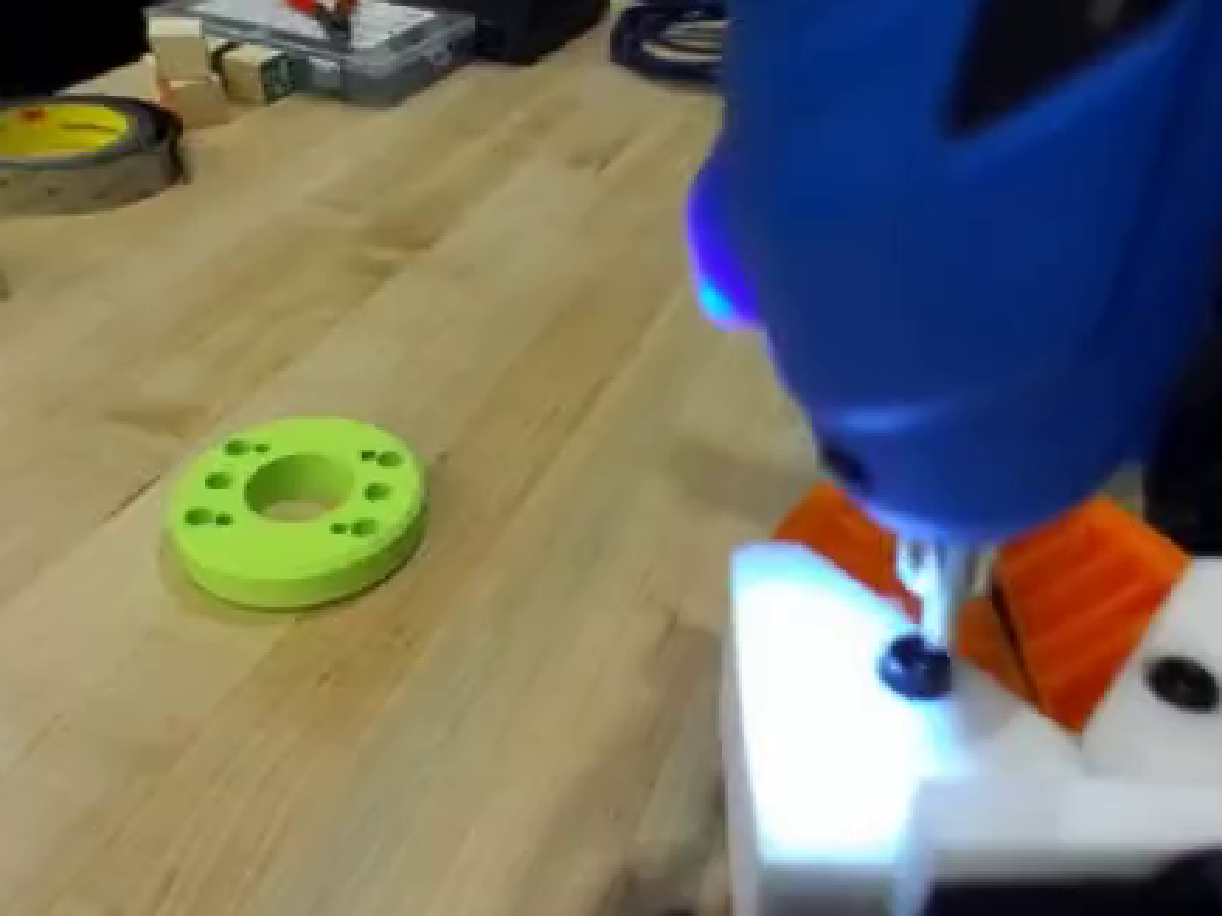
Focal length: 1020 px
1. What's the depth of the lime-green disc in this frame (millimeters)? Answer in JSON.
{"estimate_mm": 390}
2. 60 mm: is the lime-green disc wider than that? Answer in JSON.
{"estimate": true}
